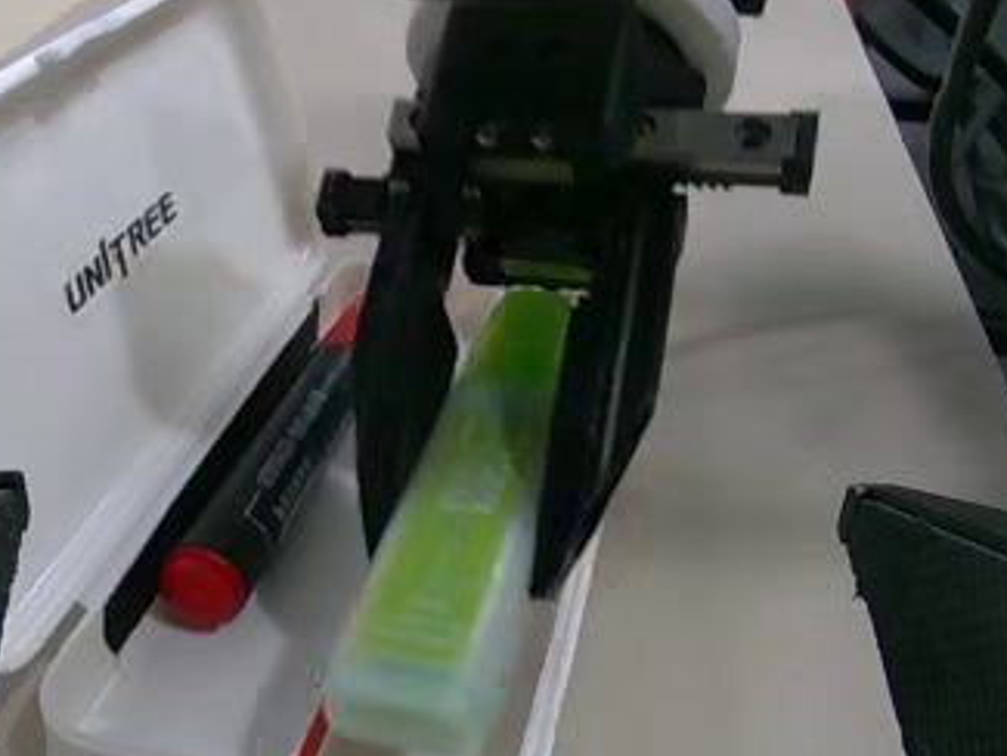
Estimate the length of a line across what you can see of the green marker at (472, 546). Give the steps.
Actual size ≈ 2.6 cm
Edges: (395, 517), (531, 568)
Apparent size = √((531 - 395)² + (568 - 517)²) = 145 px
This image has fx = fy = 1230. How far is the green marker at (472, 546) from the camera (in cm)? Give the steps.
Distance = focal length · actual size / apparent size = 1230 · 2.6 / 145 = 22.1 cm
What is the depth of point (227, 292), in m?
0.275
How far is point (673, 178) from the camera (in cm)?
21.0
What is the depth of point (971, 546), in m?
0.084
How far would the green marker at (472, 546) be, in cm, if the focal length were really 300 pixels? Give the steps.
Distance = focal length · actual size / apparent size = 300 · 2.6 / 145 = 5.4 cm
